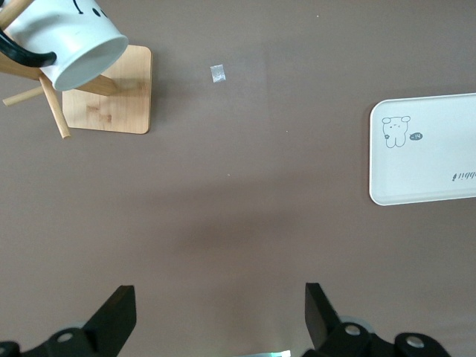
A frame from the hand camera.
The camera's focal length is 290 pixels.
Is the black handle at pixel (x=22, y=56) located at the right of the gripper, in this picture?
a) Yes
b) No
b
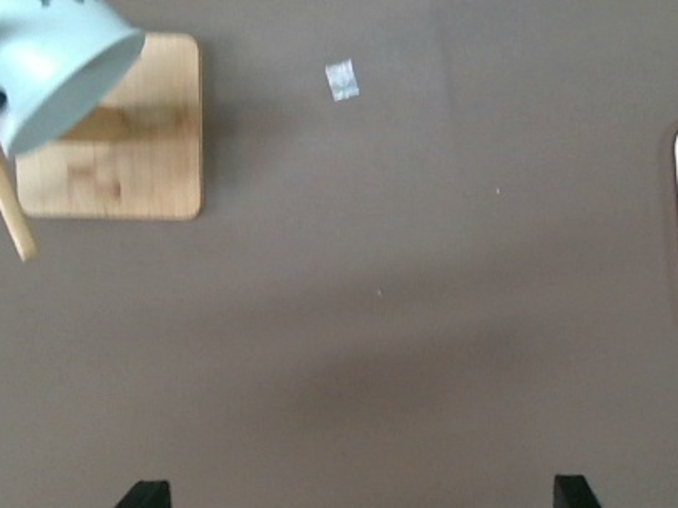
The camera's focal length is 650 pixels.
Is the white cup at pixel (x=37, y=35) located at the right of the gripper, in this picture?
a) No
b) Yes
a
